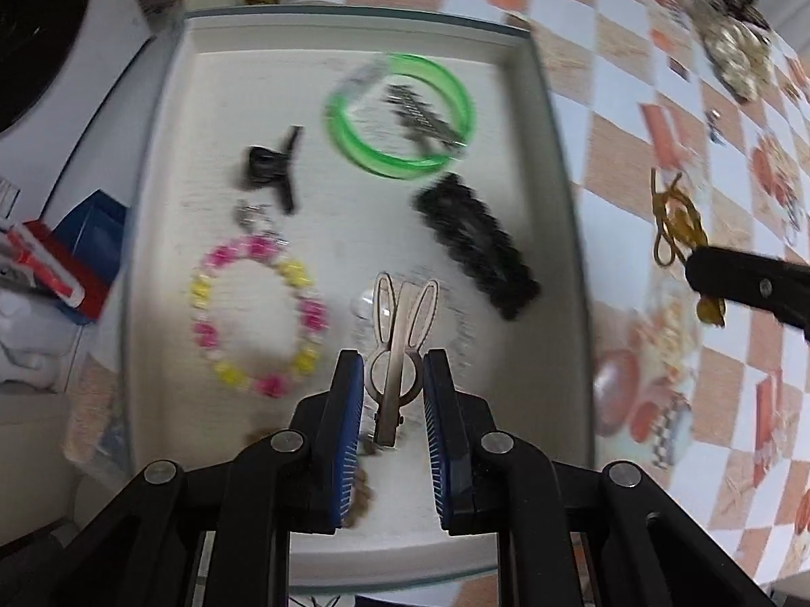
If the camera pans steadily, which direction, left or right, keeps the white tray at 248,73 in view the longest?
A. left
B. right
A
Would taping a card over the right half of the image leave the white tray at 248,73 mostly uncovered?
A. no
B. yes
B
